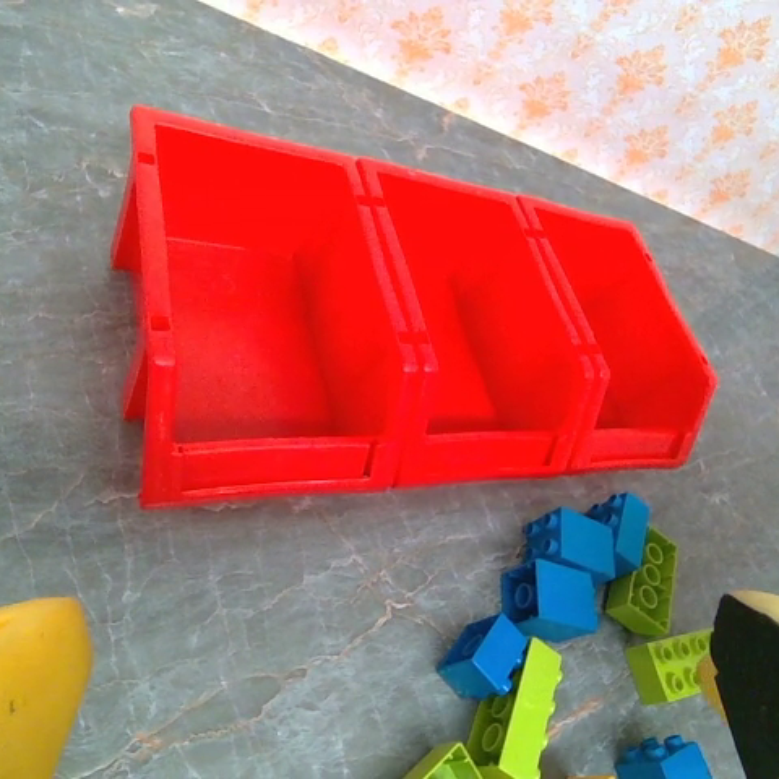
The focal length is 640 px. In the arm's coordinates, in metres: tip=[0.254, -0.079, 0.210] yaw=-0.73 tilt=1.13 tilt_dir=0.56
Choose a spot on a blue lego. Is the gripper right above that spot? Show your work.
Blue lego: pixel (487, 653)
Spot straight below the gripper: (135, 745)
Offset right in the picture ≈ 0.145 m
Offset up in the picture ≈ 0.042 m
Picture right, in the arm's axes = (cos(yaw), sin(yaw)) = (cos(-0.73), sin(-0.73)) = (0.745, -0.667)
Picture up, in the arm's axes = (-sin(yaw), cos(yaw)) = (0.667, 0.745)
Move = offset right × picture right + offset up × picture up = 0.145 × (0.745, -0.667) + 0.042 × (0.667, 0.745) = (0.136, -0.065) m
New position = tip + move = (0.254, -0.079) + (0.136, -0.065) = (0.390, -0.144) m
Distance to move = √(0.136² + (-0.065)²) = 0.151 m
Lined up (within 0.02 m)? 0.151 ≥ 0.02, so no
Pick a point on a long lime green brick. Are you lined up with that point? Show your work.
Long lime green brick: pixel (510, 729)
Spot straight below the gripper: (135, 745)
Offset right in the picture ≈ 0.154 m
Offset up in the picture ≈ 0.010 m
Picture right, in the arm's axes = (cos(yaw), sin(yaw)) = (cos(-0.73), sin(-0.73)) = (0.745, -0.667)
Picture up, in the arm's axes = (-sin(yaw), cos(yaw)) = (0.667, 0.745)
Move = offset right × picture right + offset up × picture up = 0.154 × (0.745, -0.667) + 0.010 × (0.667, 0.745) = (0.121, -0.095) m
New position = tip + move = (0.254, -0.079) + (0.121, -0.095) = (0.375, -0.174) m
Distance to move = √(0.121² + (-0.095)²) = 0.154 m
Lined up (within 0.02 m)? 0.154 ≥ 0.02, so no
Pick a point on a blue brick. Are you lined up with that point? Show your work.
Blue brick: pixel (563, 536)
Spot straight below the gripper: (135, 745)
Offset right in the picture ≈ 0.202 m
Offset up in the picture ≈ 0.109 m
Picture right, in the arm's axes = (cos(yaw), sin(yaw)) = (cos(-0.73), sin(-0.73)) = (0.745, -0.667)
Picture up, in the arm's axes = (-sin(yaw), cos(yaw)) = (0.667, 0.745)
Move = offset right × picture right + offset up × picture up = 0.202 × (0.745, -0.667) + 0.109 × (0.667, 0.745) = (0.223, -0.054) m
New position = tip + move = (0.254, -0.079) + (0.223, -0.054) = (0.477, -0.133) m
Distance to move = √(0.223² + (-0.054)²) = 0.229 m
Lined up (within 0.02 m)? 0.229 ≥ 0.02, so no
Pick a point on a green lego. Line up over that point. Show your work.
Green lego: pixel (664, 666)
Spot straight below the gripper: (135, 745)
Offset right in the picture ≈ 0.275 m
Offset up in the picture ≈ 0.049 m
Picture right, in the arm's axes = (cos(yaw), sin(yaw)) = (cos(-0.73), sin(-0.73)) = (0.745, -0.667)
Picture up, in the arm's axes = (-sin(yaw), cos(yaw)) = (0.667, 0.745)
Move = offset right × picture right + offset up × picture up = 0.275 × (0.745, -0.667) + 0.049 × (0.667, 0.745) = (0.238, -0.147) m
New position = tip + move = (0.254, -0.079) + (0.238, -0.147) = (0.492, -0.226) m
Distance to move = √(0.238² + (-0.147)²) = 0.280 m
Lined up to begin with (within 0.02 m)? 0.280 ≥ 0.02, so no
